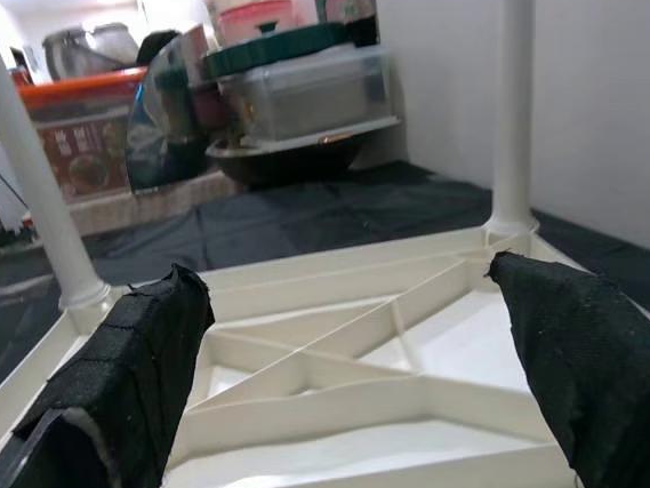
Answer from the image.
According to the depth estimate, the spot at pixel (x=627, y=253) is 49.7 cm from the camera.
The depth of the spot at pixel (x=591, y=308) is 7.5 cm.
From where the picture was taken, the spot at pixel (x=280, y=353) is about 37.0 cm away.
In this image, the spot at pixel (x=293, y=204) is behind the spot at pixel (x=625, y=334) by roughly 77.7 cm.
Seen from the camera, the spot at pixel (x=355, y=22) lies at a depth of 93.0 cm.
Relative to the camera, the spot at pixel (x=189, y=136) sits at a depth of 122.1 cm.
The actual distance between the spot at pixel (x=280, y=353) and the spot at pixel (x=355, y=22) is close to 78.0 cm.
